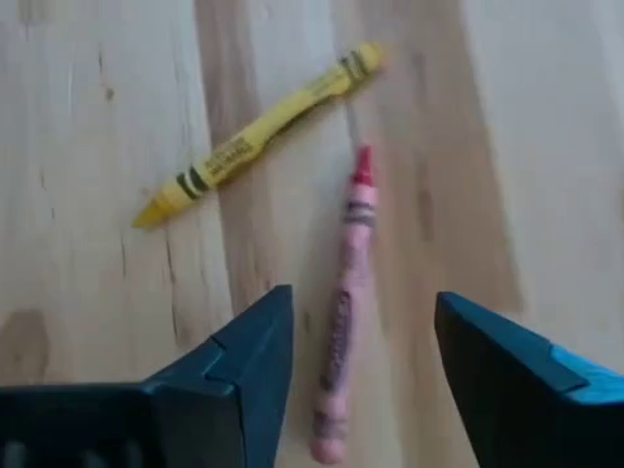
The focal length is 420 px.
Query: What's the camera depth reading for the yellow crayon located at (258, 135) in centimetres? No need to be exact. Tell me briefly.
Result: It's about 13 centimeters away.
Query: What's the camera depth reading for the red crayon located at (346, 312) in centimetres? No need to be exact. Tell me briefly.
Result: It's about 13 centimeters away.
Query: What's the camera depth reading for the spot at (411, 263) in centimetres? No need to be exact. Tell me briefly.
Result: It's about 13 centimeters away.
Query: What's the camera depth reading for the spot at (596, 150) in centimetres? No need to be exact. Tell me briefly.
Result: It's about 13 centimeters away.
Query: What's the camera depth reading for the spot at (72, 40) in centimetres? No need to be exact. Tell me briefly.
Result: It's about 14 centimeters away.
